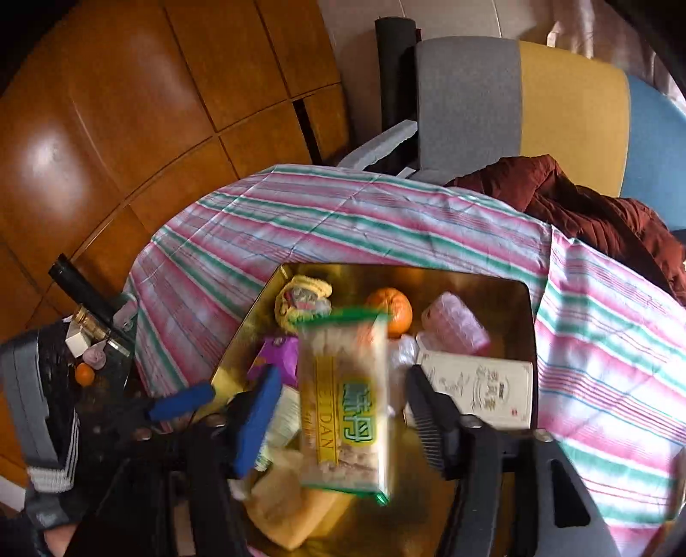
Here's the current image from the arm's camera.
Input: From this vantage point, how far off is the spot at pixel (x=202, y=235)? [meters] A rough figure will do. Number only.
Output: 0.54
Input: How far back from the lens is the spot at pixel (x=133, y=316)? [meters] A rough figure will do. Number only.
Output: 0.42
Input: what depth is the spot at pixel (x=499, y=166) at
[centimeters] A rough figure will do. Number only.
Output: 42
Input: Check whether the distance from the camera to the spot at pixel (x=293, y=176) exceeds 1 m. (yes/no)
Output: No.
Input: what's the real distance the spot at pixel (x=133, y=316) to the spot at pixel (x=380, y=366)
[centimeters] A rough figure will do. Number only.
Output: 54
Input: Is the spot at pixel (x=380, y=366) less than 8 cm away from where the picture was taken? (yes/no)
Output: No.
